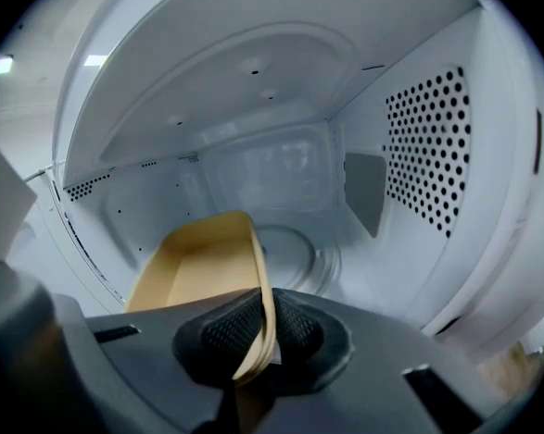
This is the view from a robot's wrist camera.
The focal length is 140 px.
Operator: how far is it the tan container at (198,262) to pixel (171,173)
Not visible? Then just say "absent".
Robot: approximately 187 mm
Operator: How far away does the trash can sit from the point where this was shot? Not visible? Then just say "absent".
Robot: absent
